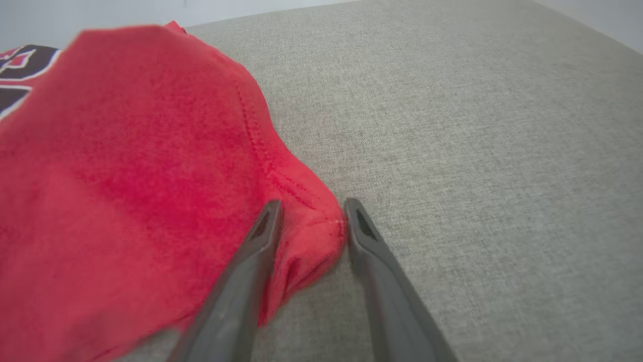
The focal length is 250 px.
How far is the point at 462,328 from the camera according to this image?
0.079 m

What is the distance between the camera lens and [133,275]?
0.285 ft

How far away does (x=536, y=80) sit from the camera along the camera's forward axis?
14.6 centimetres

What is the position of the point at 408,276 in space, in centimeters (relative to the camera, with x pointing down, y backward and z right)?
(2.7, -8.8, 3.0)

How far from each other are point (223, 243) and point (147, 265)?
0.028 meters

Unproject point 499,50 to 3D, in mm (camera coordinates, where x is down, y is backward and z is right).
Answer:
(-107, -169, 124)

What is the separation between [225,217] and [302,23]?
8.27 inches

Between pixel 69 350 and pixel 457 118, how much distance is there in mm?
190

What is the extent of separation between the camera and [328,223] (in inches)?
3.82

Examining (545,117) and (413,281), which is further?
(545,117)

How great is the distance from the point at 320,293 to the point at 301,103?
0.350ft

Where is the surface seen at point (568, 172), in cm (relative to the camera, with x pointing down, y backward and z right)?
(-1.3, -10.6, 11.0)

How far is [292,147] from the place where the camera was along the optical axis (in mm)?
124

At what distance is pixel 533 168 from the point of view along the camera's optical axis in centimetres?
10.9

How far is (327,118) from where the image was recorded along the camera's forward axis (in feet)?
0.442

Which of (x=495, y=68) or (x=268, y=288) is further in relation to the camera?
(x=495, y=68)

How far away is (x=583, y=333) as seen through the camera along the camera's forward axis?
7.5cm

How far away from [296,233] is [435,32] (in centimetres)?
20.1

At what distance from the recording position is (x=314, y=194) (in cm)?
10.6

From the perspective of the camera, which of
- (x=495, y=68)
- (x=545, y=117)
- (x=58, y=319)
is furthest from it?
(x=495, y=68)

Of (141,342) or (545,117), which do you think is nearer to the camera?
(141,342)

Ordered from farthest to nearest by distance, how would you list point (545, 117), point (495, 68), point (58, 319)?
point (495, 68) → point (545, 117) → point (58, 319)

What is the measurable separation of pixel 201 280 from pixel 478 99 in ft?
0.544
